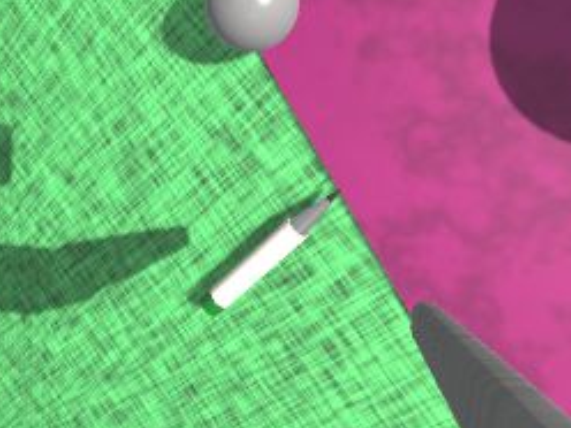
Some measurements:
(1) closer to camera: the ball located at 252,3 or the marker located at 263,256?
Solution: The closer one is the ball.
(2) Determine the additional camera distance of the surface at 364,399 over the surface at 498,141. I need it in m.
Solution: Looks like 0.045 metres.
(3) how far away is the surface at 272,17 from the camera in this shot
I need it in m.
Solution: Somewhere near 0.189 metres.
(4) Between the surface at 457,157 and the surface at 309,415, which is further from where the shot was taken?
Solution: My answer is the surface at 309,415.
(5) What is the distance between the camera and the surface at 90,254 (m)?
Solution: About 0.285 metres from the camera.
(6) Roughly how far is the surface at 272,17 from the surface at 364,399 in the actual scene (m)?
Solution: Roughly 0.183 metres in a straight line.
